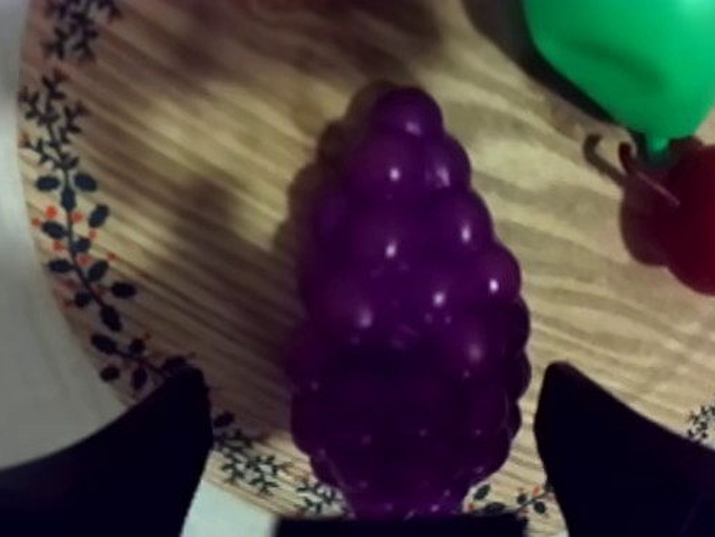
Input: From the camera, how far is point 10,206?
A. 3.4 in
B. 6.2 in
C. 1.9 in
D. 1.0 in
Output: B. 6.2 in
Input: From the camera, how far is point 664,56?
A. 11.8 in
B. 7.0 in
C. 4.2 in
D. 19.9 in
Output: C. 4.2 in
Input: From the camera, how far is point 543,219?
A. 3.4 in
B. 6.8 in
Output: B. 6.8 in
